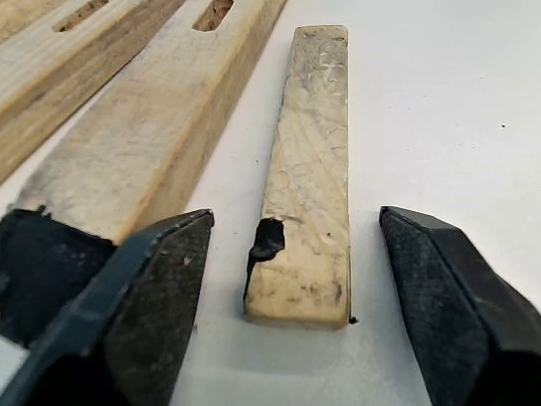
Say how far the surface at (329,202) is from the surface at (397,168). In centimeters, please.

3.9 centimetres

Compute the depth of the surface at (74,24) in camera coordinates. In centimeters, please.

15.9 centimetres

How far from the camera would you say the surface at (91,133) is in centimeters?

10.0 centimetres

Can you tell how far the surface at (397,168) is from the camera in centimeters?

11.0 centimetres

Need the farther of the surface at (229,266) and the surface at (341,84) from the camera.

the surface at (341,84)

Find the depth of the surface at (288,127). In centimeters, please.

11.0 centimetres

